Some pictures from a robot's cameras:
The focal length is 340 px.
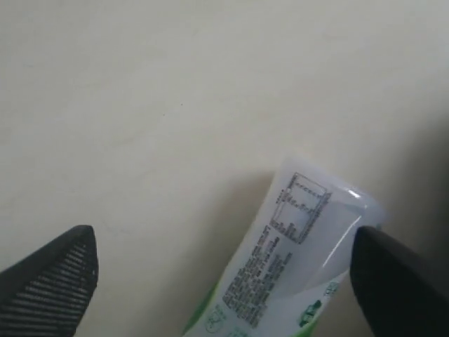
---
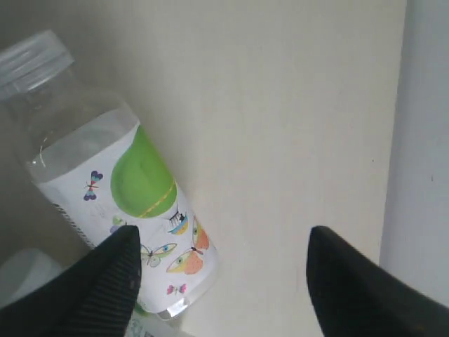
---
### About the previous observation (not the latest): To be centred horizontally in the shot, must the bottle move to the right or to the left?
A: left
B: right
A

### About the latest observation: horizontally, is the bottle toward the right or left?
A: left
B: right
A

